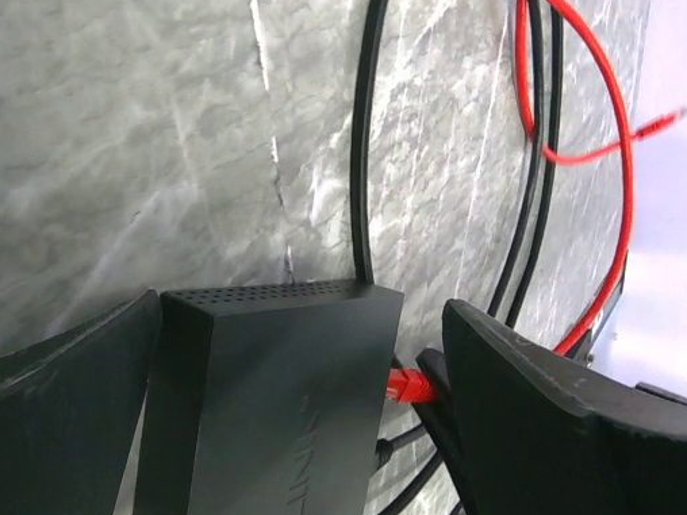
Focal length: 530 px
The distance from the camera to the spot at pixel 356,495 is 22 cm.
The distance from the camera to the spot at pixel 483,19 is 28 cm.
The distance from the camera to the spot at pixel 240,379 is 15 cm.
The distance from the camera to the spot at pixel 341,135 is 20 cm.
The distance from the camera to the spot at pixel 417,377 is 24 cm.
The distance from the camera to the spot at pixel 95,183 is 13 cm.
